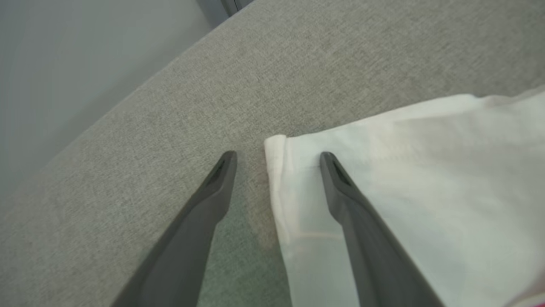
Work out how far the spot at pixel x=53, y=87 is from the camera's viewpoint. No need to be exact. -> Roughly 34 centimetres.
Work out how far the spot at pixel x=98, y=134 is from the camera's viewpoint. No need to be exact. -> Roughly 13 centimetres.
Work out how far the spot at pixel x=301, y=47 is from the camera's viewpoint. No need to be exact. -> Roughly 12 centimetres.
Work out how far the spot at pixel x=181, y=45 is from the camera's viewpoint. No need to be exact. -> Roughly 43 centimetres.
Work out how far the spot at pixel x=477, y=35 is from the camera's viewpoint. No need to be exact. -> Roughly 10 centimetres.
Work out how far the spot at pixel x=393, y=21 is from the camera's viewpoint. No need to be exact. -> Roughly 11 centimetres.
